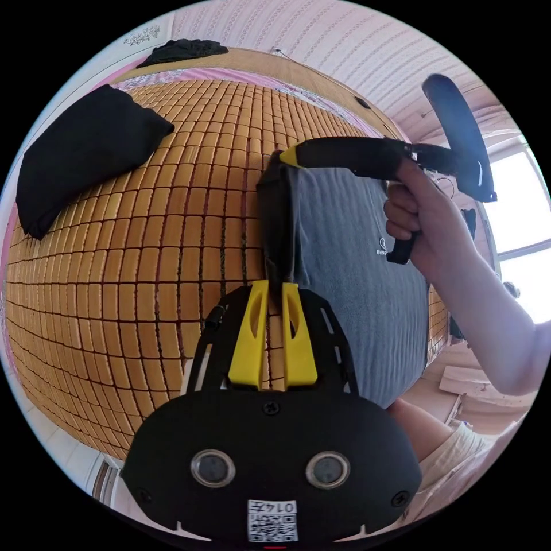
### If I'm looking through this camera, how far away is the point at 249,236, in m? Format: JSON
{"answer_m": 0.219}

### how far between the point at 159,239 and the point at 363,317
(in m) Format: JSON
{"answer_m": 0.367}

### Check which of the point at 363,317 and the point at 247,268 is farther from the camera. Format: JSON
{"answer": "point at 363,317"}

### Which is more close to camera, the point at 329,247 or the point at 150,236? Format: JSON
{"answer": "point at 150,236"}

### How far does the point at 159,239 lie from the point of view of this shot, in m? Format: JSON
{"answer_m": 0.172}

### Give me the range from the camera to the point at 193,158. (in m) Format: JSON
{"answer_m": 0.196}

